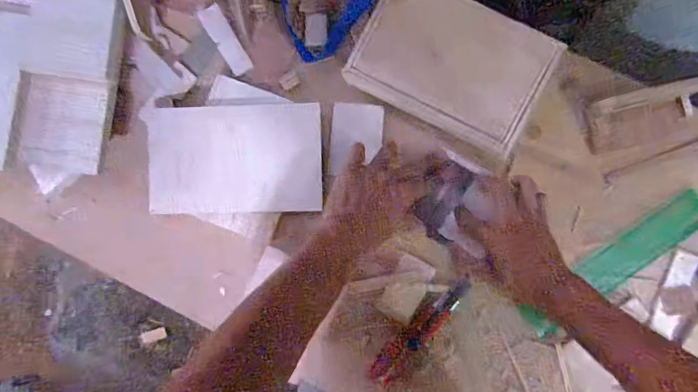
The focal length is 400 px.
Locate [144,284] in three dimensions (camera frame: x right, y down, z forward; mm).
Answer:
(-279, 121, 550)

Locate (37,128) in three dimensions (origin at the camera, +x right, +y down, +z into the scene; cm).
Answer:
(-38.6, -8.4, 49.7)

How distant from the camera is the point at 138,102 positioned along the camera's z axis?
520mm

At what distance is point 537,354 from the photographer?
499 millimetres

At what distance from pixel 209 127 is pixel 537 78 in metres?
0.397

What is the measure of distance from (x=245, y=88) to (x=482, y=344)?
44.7 cm

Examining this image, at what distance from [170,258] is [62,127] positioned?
211mm

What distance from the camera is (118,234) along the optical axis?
1.759ft

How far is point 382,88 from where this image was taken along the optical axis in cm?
48.0

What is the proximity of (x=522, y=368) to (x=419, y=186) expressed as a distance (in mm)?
264

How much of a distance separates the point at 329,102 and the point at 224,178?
0.167 meters

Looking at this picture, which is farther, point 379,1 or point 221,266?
point 221,266

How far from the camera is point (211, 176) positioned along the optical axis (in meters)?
0.511

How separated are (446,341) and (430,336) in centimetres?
2.2

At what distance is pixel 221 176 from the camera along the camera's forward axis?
51.0 centimetres

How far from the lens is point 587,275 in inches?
19.20

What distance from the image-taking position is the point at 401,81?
475mm

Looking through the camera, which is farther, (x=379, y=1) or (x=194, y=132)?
(x=194, y=132)

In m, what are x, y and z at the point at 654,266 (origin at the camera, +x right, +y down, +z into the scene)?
(0.373, 0.085, 0.486)

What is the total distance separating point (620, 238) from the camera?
0.487 metres
